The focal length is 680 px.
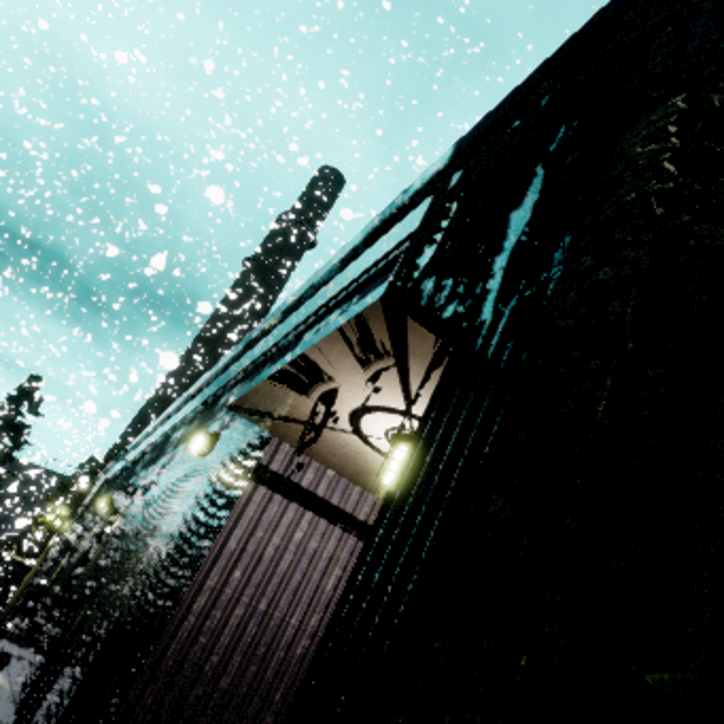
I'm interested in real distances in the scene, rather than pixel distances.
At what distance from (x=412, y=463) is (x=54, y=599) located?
14.0 m

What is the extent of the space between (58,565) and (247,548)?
50.2 ft

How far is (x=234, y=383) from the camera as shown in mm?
11750

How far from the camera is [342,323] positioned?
413 cm

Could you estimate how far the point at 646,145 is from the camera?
7.71 feet

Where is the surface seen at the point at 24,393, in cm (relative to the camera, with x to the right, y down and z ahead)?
(-2872, 316, 6485)

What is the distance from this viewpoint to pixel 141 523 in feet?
34.6

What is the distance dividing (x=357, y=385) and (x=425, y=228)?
1697 mm

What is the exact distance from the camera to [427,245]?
5.72m

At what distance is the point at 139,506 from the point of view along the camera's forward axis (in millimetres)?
12013

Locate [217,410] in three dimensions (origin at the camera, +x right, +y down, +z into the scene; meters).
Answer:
(-2.35, 0.87, 11.98)

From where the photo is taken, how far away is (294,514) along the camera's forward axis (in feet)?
20.7

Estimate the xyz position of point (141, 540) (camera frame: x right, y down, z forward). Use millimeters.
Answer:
(-2885, 2426, 9541)

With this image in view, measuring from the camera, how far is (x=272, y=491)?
6.28 m

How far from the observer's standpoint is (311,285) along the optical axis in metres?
9.27
